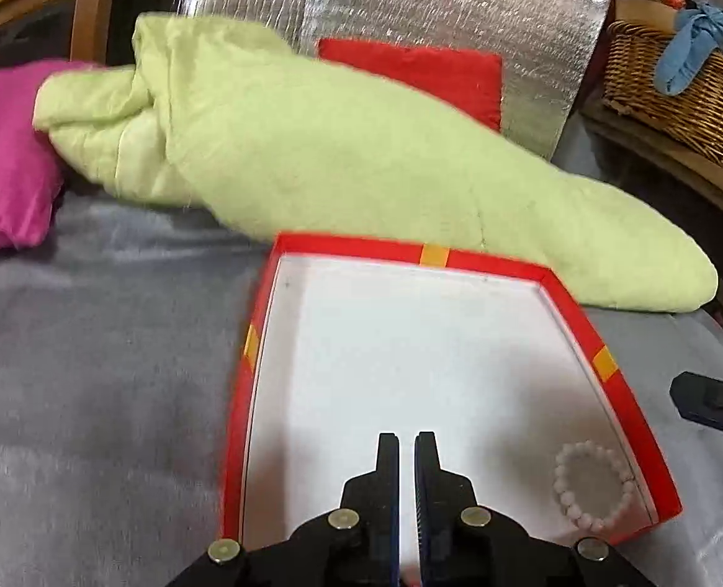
Please identify which of point (135, 503) and point (252, 89) is nearest the camera. Tell me briefly. Answer: Point (135, 503) sits closer.
What distance separates the red box at (237, 403) from the camera? No need to be exact. Tell me briefly. Answer: The depth is 19 centimeters.
Depth estimate for the green quilt at (337, 155), please. No need to be exact. Tell me briefly. Answer: It's about 29 centimeters away.
